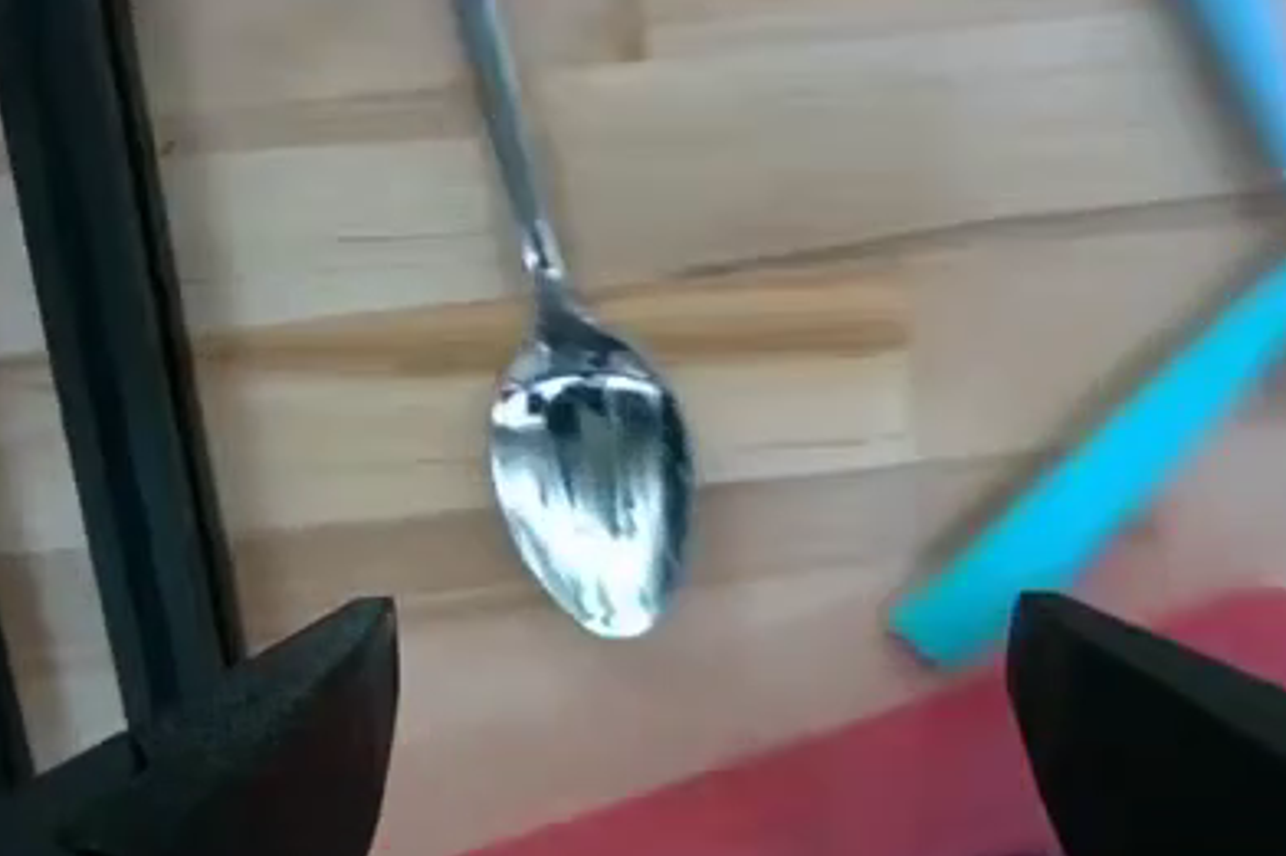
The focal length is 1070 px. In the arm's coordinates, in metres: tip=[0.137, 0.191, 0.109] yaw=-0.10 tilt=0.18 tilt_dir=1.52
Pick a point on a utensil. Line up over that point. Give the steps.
Utensil: pixel (588, 431)
Where the gripper would land: (668, 460)
Error right in the picture ≈ -0.016 m
Error up in the picture ≈ 0.005 m
Picture right, in the arm's axes = (cos(yaw), sin(yaw)) = (cos(-0.10), sin(-0.10)) = (0.995, -0.100)
Picture up, in the arm's axes = (-sin(yaw), cos(yaw)) = (0.100, 0.995)
Move = error right × picture right + error up × picture up = -0.016 × (0.995, -0.100) + 0.005 × (0.100, 0.995) = (-0.015, 0.007) m
Target = tip + move = (0.137, 0.191) + (-0.015, 0.007) = (0.122, 0.198) m
Distance to move = √((-0.015)² + 0.007²) = 0.017 m
Already lined up (within 0.02 m)? 0.017 < 0.02, so yes
